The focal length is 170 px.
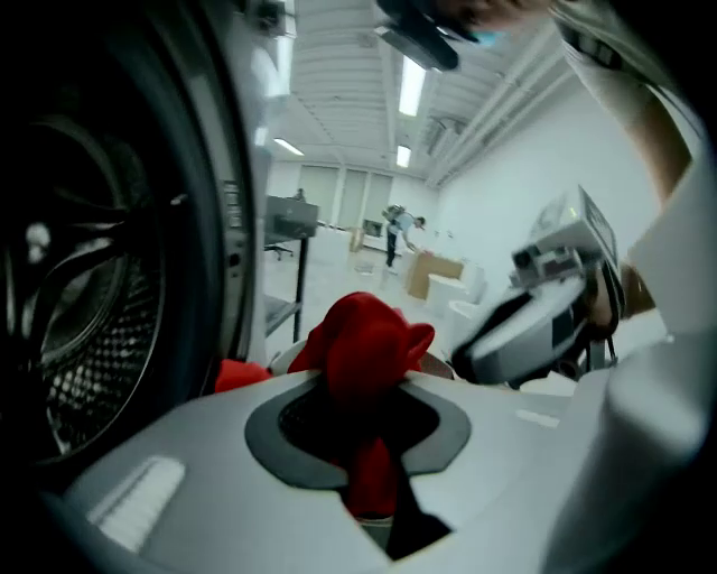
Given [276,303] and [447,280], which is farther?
[447,280]

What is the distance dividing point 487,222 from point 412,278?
1.361 meters

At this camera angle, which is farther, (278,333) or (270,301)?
(278,333)

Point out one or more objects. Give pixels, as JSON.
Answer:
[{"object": "red garment", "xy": [364, 348]}]

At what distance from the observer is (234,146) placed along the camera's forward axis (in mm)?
121

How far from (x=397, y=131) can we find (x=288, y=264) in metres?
3.305

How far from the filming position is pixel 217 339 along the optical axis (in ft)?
0.568

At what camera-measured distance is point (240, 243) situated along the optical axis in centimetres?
18.9

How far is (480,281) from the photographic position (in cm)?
169.9

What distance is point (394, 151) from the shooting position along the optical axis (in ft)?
11.275

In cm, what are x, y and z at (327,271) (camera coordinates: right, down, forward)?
(-43.0, -20.6, 261.8)

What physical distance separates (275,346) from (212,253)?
1010mm

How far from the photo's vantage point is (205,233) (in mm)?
131

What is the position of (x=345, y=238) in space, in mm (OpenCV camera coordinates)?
(-171, -837, 2955)

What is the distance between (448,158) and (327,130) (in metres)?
2.668

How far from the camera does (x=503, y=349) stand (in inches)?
2.82

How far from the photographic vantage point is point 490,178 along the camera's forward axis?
6.259 ft

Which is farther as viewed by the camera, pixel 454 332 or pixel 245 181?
pixel 454 332
